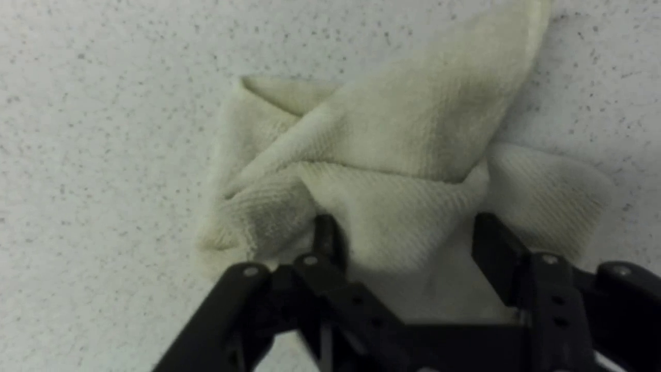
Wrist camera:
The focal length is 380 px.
How distant is the spot at pixel x=623, y=77 from the spot at pixel x=34, y=175 in cm? Return JSON.
=> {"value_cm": 25.3}
farther from camera: the spot at pixel x=34, y=175 than the spot at pixel x=361, y=346? Return JSON.
=> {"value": true}
Tell me the distance between the camera and the spot at pixel x=606, y=274. Measure in cm. Return JSON.
=> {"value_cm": 11.3}
Check which of the spot at pixel x=183, y=334 and the spot at pixel x=623, y=77 is farther from the camera. Return JSON.
=> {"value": "spot at pixel x=623, y=77"}
Is the spot at pixel x=18, y=154 nearer than 8 cm to the camera or not? Return JSON.
=> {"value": false}
